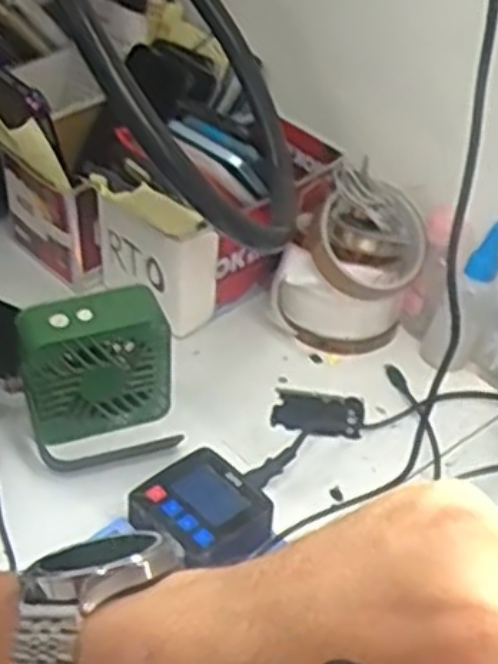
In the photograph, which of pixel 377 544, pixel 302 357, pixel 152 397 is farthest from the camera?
pixel 302 357

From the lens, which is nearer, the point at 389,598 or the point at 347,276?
the point at 389,598

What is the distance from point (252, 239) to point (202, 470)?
0.158 m

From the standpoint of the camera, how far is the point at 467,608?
0.627 ft

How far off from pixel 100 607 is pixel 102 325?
343 mm

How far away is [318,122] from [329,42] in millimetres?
67

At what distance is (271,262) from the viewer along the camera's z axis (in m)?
0.739

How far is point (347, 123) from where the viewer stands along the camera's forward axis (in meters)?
0.830

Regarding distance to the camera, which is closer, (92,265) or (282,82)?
(92,265)

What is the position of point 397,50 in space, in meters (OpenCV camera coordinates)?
(0.120, -0.227, 0.798)

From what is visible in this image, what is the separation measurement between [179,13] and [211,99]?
0.102 meters

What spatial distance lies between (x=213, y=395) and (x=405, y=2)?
357 mm

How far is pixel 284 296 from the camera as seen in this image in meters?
0.691

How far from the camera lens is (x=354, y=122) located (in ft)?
2.720

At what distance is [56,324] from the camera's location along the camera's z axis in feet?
1.881

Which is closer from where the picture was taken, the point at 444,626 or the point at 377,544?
the point at 444,626

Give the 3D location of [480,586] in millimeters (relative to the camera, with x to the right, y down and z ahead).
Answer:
(51, 56, 196)

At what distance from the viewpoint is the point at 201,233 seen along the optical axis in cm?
65.3

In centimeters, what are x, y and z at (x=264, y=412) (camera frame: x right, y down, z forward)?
(1.1, 5.9, 65.1)

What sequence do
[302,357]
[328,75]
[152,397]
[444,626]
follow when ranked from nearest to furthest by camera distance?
1. [444,626]
2. [152,397]
3. [302,357]
4. [328,75]

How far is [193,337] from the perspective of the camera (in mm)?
714

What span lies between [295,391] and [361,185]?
5.92 inches

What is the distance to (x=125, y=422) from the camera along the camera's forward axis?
2.052 feet
